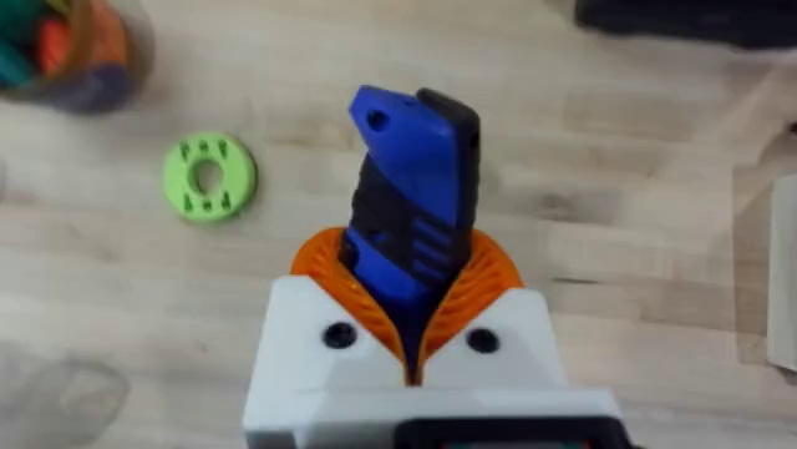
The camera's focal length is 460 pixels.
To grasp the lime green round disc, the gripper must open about 9.1cm.
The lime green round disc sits 46.3cm from the camera.
